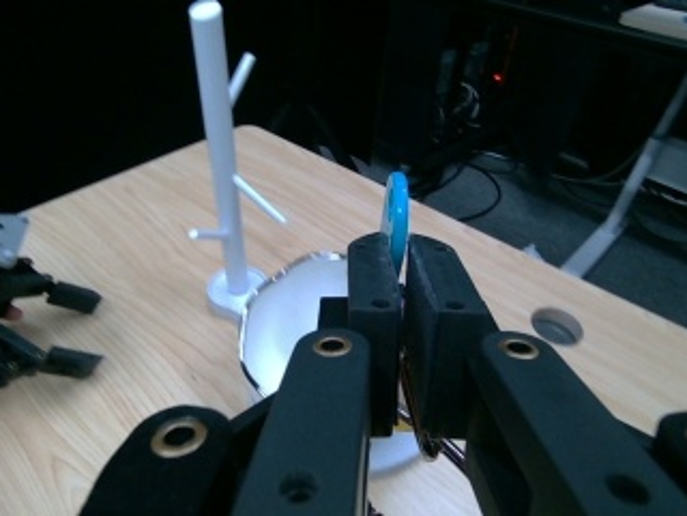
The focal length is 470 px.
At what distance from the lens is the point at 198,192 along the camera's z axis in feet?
1.97

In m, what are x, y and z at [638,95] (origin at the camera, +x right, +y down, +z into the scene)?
(1.139, -0.625, 1.751)

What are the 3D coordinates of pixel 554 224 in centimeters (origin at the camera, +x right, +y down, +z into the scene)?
(79.6, -12.5, 172.7)

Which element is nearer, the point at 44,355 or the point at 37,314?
the point at 44,355

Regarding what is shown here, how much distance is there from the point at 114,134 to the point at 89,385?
3.397ft

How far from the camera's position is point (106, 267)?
19.28 inches

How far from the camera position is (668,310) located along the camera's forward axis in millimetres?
1423

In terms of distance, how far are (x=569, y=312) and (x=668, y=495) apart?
0.46m

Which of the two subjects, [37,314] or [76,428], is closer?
[76,428]

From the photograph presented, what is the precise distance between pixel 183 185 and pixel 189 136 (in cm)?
88.6

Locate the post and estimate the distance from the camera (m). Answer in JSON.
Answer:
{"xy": [220, 162], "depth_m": 0.359}

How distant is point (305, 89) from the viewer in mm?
1561

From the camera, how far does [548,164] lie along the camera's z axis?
158.0 centimetres

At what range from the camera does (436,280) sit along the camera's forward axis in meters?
0.09

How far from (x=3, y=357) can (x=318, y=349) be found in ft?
1.15

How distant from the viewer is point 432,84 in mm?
1589

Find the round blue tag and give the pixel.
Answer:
(396, 218)

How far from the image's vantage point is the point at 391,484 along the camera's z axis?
0.33 m

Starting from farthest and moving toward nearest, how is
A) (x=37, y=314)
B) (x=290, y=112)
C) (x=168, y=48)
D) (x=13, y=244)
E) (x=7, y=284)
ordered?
1. (x=290, y=112)
2. (x=168, y=48)
3. (x=37, y=314)
4. (x=7, y=284)
5. (x=13, y=244)
